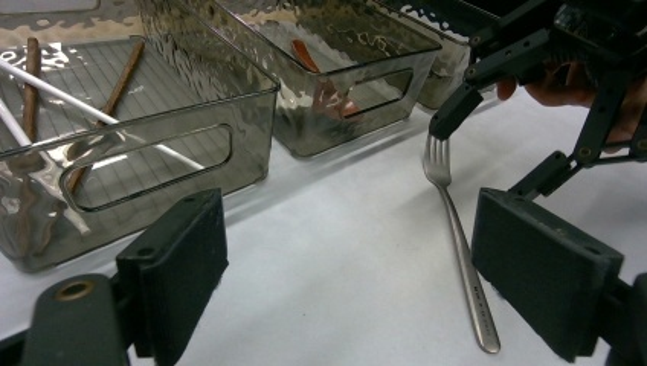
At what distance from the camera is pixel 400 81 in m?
0.32

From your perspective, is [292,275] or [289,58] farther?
[289,58]

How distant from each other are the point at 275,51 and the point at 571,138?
1.179 feet

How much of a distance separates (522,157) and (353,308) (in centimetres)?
25.7

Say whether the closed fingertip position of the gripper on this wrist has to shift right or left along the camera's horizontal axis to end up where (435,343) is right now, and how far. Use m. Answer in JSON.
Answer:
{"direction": "right", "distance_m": 0.052}

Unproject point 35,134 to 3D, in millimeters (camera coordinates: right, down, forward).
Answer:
(-203, -34, 232)

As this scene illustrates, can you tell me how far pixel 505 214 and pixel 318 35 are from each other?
406mm

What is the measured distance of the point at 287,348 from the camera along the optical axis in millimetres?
166

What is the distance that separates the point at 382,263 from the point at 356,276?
0.071 feet

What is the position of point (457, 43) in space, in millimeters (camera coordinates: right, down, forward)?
(127, -133, 313)

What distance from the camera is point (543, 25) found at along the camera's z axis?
201 millimetres

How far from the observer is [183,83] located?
0.31 meters

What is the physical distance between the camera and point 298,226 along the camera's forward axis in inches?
8.75

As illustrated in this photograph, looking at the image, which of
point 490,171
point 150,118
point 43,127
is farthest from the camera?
point 490,171

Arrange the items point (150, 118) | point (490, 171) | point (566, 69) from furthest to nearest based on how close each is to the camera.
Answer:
point (490, 171)
point (566, 69)
point (150, 118)

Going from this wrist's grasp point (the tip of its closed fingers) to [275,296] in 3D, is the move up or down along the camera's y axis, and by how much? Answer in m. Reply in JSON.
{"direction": "down", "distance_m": 0.056}

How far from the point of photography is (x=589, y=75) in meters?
0.19

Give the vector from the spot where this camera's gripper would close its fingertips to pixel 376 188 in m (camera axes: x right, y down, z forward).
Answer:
(0.032, -0.004, 0.149)

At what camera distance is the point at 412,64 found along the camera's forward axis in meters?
0.28

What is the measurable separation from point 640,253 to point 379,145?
0.23 metres

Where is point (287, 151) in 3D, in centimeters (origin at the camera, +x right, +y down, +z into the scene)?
(-2.9, -2.6, 27.4)

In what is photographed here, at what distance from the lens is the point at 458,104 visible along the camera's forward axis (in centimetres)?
22.5

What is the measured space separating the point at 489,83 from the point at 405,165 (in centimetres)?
9.6

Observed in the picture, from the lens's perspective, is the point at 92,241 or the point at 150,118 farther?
the point at 92,241

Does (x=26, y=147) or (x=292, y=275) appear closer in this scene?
(x=26, y=147)

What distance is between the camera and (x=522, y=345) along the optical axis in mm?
190

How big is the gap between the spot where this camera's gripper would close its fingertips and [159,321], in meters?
0.07
